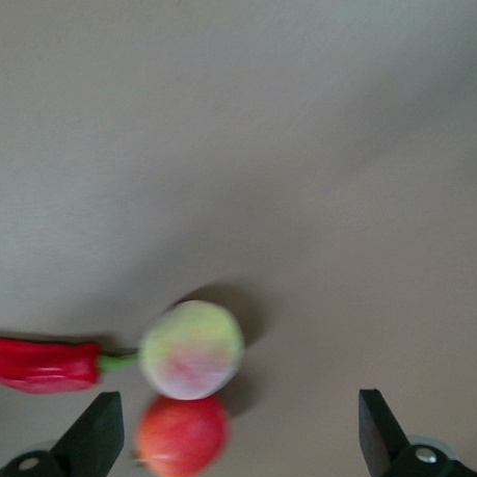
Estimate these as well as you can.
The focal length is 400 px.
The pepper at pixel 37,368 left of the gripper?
yes
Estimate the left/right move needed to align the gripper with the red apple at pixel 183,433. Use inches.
Looks like 2.2 inches to the left.
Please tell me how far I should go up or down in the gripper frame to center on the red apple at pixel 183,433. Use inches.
Move 4.2 inches down.
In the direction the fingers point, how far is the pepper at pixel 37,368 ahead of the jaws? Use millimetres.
178 millimetres or so.
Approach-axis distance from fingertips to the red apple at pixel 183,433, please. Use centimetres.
15.0 centimetres along the approach axis.
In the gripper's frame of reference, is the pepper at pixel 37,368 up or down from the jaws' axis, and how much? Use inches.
Go 2.5 inches down.
